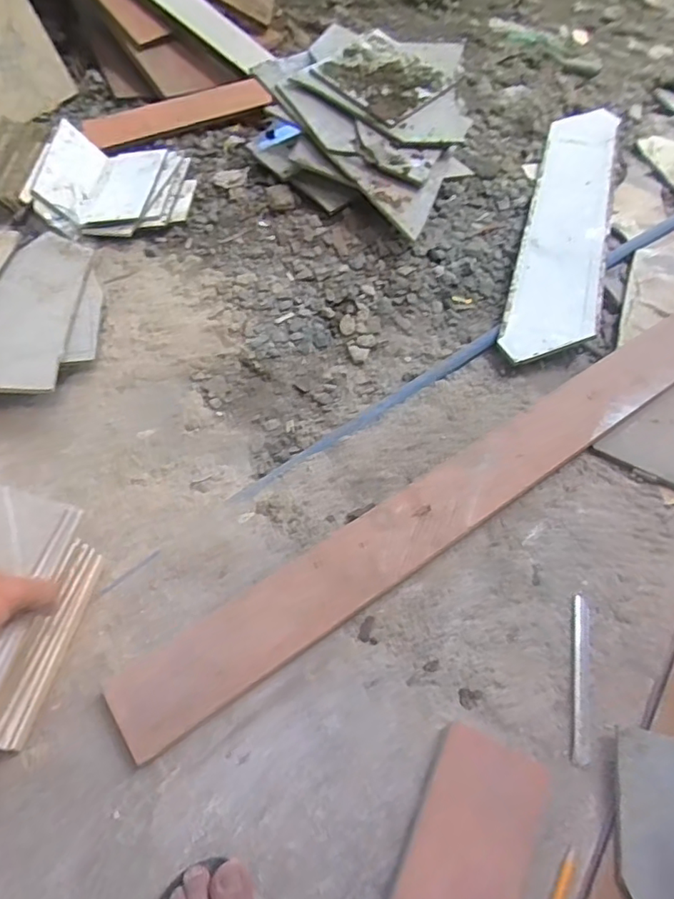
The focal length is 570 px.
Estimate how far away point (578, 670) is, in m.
0.61
